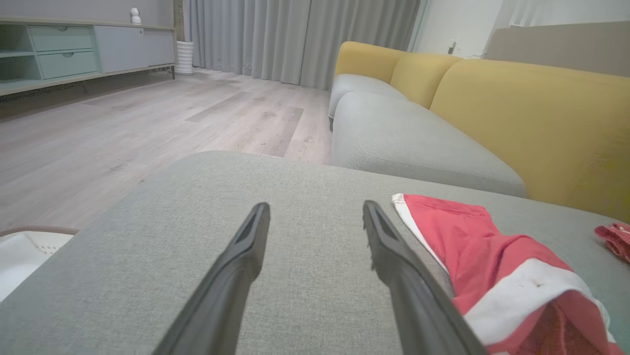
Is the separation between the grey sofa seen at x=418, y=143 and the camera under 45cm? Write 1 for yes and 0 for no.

0

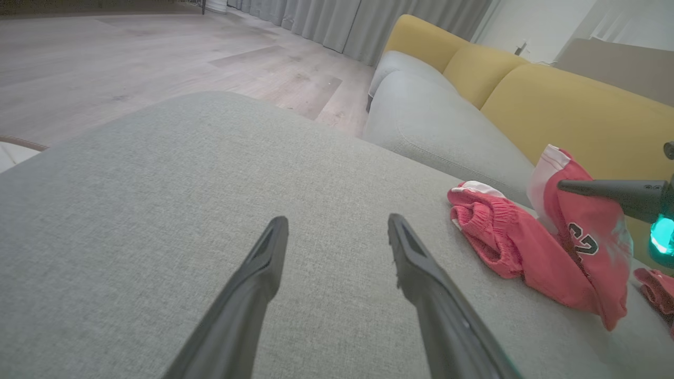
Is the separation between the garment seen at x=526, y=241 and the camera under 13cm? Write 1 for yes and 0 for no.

0

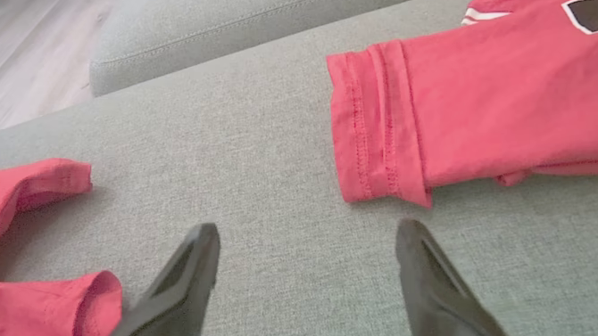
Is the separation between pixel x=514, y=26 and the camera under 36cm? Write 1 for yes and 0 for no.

1

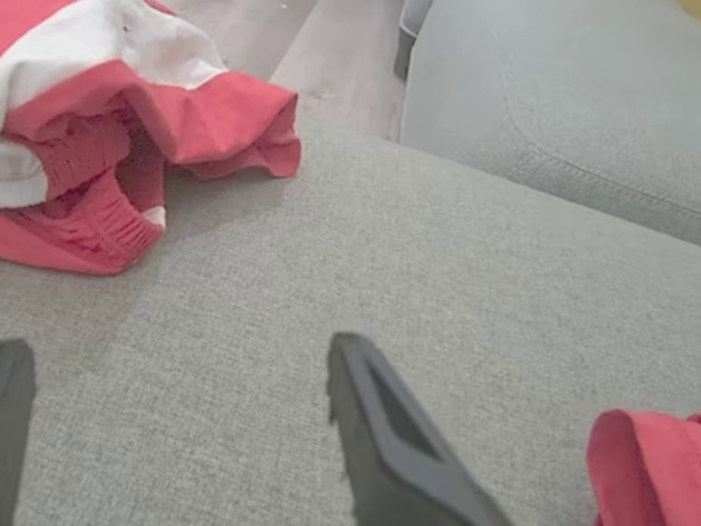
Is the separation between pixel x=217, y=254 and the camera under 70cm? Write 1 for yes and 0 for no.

1

